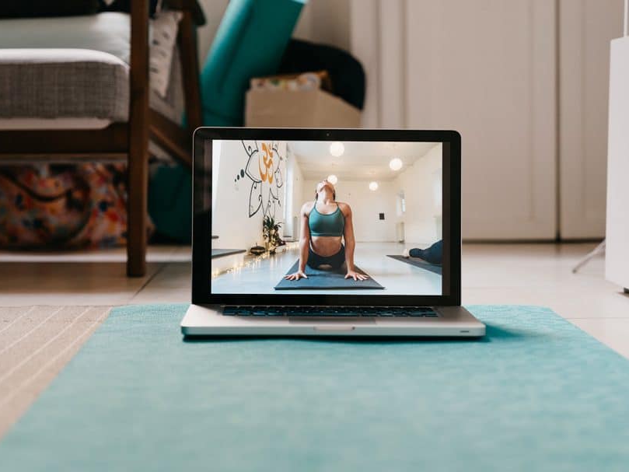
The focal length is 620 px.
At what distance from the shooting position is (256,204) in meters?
0.78

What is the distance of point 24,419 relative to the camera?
0.46m

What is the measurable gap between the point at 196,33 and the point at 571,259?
1295 mm

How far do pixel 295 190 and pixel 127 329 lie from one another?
0.27m

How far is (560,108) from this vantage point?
2.36 meters

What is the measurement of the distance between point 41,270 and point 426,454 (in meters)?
1.30

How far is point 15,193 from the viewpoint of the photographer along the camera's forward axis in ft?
7.08

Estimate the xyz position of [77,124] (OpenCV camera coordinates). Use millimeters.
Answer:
(-483, -229, 1279)

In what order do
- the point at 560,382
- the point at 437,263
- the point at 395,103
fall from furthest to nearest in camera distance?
the point at 395,103 > the point at 437,263 > the point at 560,382

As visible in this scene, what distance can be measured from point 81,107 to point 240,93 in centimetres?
96

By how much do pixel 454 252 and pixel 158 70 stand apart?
1.08 m

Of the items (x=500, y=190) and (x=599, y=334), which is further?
(x=500, y=190)

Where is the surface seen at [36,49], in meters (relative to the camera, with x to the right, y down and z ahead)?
(-0.58, -0.39, 1.31)

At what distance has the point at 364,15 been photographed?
2.34m

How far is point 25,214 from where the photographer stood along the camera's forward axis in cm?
216

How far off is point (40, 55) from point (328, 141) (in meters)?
0.75

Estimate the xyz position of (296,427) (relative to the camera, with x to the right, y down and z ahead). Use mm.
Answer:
(-13, 138, 447)

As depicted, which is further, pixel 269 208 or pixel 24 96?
pixel 24 96

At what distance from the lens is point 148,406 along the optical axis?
0.49 m

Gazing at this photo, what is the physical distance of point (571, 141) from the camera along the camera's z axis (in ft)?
7.79

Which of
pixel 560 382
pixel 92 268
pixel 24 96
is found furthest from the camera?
pixel 92 268

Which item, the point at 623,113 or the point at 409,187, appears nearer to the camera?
the point at 409,187

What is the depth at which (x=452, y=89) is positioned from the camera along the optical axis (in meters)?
2.36
